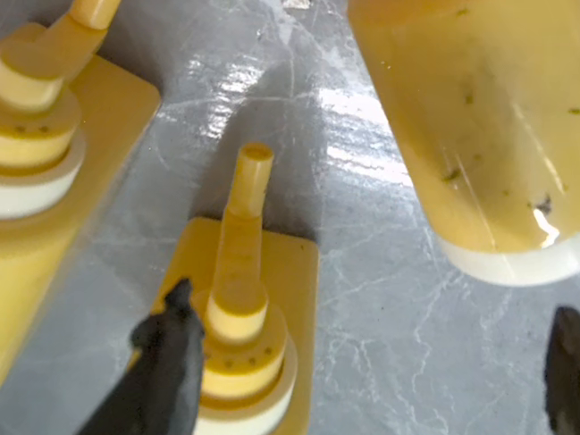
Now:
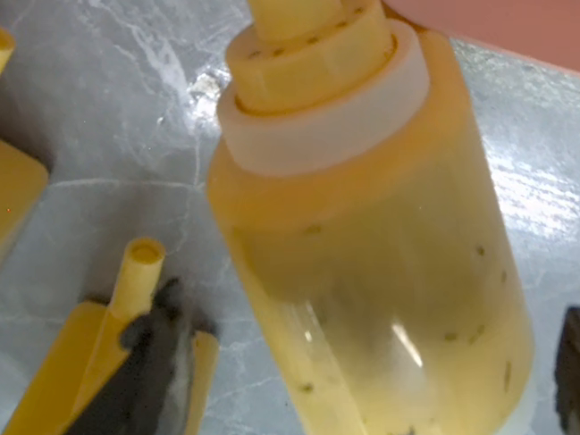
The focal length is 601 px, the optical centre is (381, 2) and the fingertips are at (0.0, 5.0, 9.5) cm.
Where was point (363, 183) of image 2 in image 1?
out of view
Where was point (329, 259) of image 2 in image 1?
[474, 38]
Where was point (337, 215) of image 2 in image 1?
[477, 3]
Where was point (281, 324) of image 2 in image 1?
[422, 122]
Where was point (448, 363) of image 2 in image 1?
[573, 136]
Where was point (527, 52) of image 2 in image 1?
out of view
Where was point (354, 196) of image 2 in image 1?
out of view
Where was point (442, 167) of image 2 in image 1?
out of view
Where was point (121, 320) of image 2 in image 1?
[241, 216]
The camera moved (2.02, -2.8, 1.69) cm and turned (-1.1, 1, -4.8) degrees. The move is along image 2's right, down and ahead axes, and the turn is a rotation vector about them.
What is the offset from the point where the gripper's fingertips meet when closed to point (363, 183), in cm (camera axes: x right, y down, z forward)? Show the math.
Same point in image 1: out of view, so can't triangulate
Depth by eye: about 8.3 cm
Right of the camera: about -0.2 cm
Down from the camera: about 2.3 cm
From the fingertips = (right, down, depth) - fingertips = (-0.2, 2.3, 8.3) - (0.0, 5.0, 9.5) = (-0.2, -2.7, -1.2) cm
Is that point where the fingertips would close? no
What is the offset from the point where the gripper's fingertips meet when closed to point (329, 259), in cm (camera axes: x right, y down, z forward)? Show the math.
Same point in image 1: (474, 38)
Lens distortion: small
Without the rotation = (474, 38) rotated by (1.1, -1, 4.8) degrees = (460, 34)
Shift in y = 34 - 259 = -225 px
Pixels from centre = 34 - 2 = 32 px
Depth = (focal length * move down - pixels from centre * move ahead) / shift = (601 * (-2.8) - 32 * 1.69) / (-225) = (-1682.8 - 54.08) / (-225) = -1736.88 / (-225) = 7.7 cm
Right of the camera: about -0.7 cm
Down from the camera: about 3.1 cm
From the fingertips = (right, down, depth) - fingertips = (-0.7, 3.1, 7.7) - (0.0, 5.0, 9.5) = (-0.7, -1.9, -1.8) cm
Is that point where the fingertips would close? no
